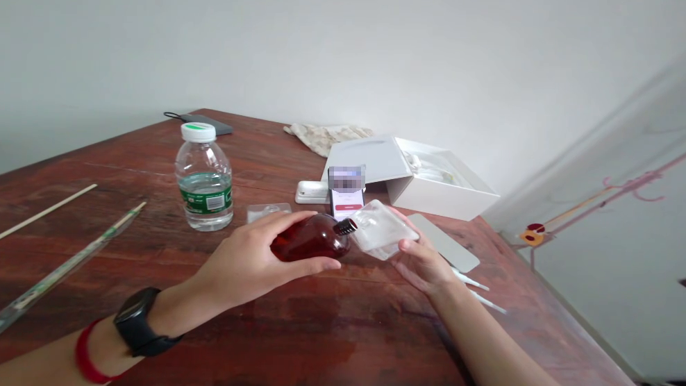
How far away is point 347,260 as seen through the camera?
1.245 ft

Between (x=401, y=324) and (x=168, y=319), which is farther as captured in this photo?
(x=401, y=324)

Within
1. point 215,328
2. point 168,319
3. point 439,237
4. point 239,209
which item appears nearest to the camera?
point 168,319

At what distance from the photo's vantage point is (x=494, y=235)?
54.1 centimetres

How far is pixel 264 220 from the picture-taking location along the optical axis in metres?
0.241

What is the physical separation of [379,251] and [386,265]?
10.6 centimetres

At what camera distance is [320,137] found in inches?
28.69

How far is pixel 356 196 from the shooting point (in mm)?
452

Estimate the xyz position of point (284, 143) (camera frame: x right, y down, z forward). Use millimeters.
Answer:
(-193, -220, 700)

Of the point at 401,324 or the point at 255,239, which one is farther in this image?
the point at 401,324

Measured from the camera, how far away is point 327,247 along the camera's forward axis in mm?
249

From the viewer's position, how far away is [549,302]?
414 mm

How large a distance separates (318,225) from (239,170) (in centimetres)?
38.1

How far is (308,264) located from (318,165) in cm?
44.9

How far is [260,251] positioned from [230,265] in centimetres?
2.9

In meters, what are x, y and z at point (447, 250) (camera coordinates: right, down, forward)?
(0.199, 0.144, 0.429)

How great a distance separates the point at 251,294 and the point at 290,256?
0.192ft

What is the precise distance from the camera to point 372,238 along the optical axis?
266 millimetres

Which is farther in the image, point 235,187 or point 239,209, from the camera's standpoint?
point 235,187

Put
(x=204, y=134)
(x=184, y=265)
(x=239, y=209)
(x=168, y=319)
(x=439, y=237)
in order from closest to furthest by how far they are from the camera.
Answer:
(x=168, y=319)
(x=204, y=134)
(x=184, y=265)
(x=239, y=209)
(x=439, y=237)

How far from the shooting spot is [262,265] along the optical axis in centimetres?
21.8

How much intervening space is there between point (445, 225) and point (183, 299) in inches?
20.19

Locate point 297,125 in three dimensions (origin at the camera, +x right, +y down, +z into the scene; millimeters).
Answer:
(-169, -331, 771)
